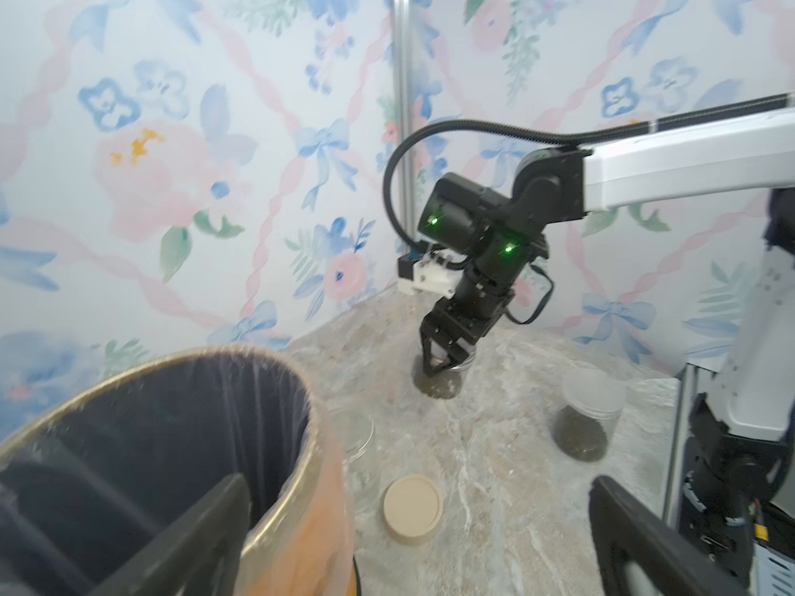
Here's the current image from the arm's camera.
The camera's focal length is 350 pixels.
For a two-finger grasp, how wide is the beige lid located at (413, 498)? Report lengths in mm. The beige lid located at (413, 498): about 77 mm.
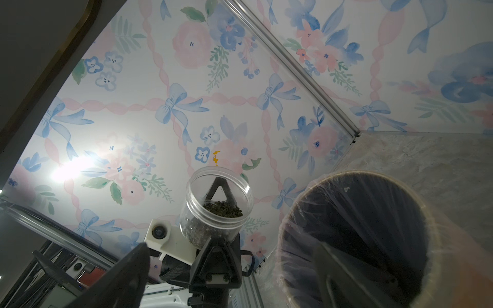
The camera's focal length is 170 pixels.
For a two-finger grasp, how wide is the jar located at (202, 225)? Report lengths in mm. The jar located at (202, 225): about 75 mm.
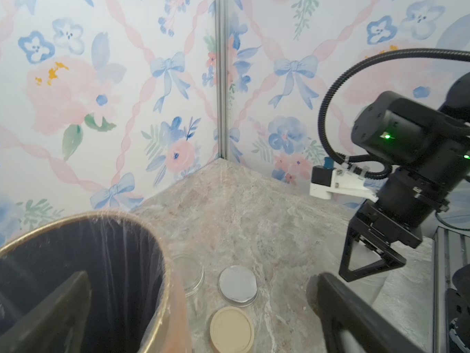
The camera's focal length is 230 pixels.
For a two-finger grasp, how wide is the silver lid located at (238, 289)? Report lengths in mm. The silver lid located at (238, 289): about 80 mm.
